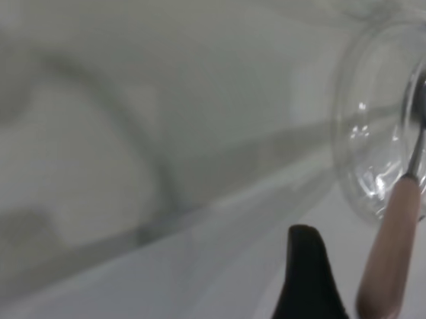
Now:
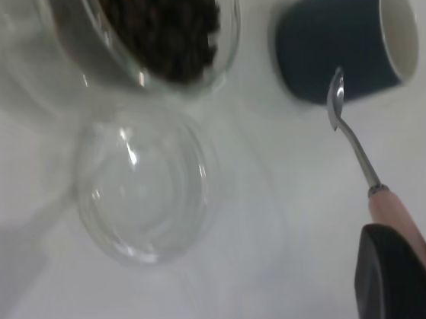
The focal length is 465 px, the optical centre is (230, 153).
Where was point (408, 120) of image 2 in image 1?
out of view
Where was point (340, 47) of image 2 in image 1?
out of view
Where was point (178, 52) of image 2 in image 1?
out of view
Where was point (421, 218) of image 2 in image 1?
out of view
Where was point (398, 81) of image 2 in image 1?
out of view
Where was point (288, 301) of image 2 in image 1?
out of view
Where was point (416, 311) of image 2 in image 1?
on the gripper
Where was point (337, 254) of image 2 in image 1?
out of view
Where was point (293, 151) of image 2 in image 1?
out of view
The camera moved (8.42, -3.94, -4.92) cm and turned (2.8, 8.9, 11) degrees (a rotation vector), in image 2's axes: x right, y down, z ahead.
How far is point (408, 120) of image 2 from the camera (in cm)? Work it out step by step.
Match in image 1: out of view, so can't triangulate
Depth by eye: about 59.7 cm
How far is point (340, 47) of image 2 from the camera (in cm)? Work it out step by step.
Match in image 1: out of view, so can't triangulate
Depth by eye: about 33.9 cm
